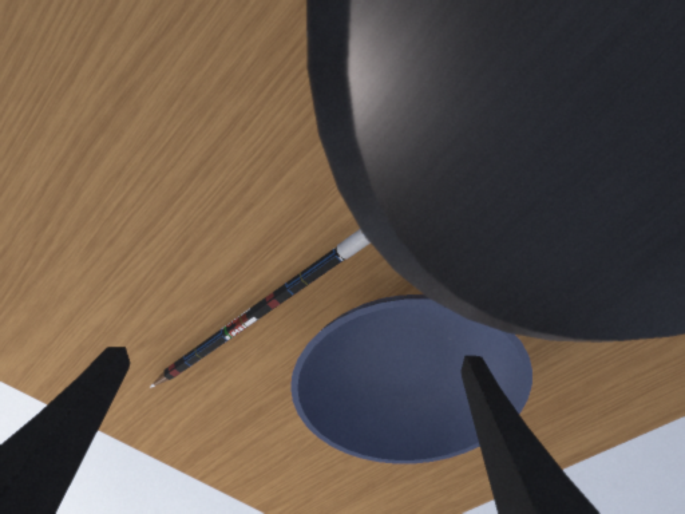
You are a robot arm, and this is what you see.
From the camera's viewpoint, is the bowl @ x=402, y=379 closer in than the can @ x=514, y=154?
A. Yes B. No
B. No

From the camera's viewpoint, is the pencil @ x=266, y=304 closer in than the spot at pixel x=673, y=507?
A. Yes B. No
A. Yes

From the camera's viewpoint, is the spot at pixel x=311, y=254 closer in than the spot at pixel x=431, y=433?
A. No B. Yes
B. Yes

